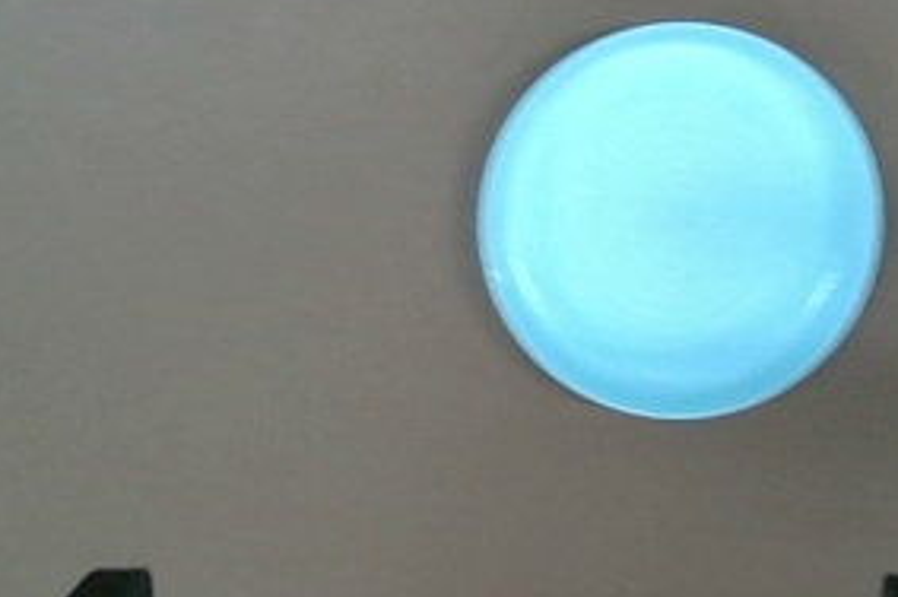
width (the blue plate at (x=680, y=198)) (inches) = 7.5
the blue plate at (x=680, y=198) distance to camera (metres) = 0.587
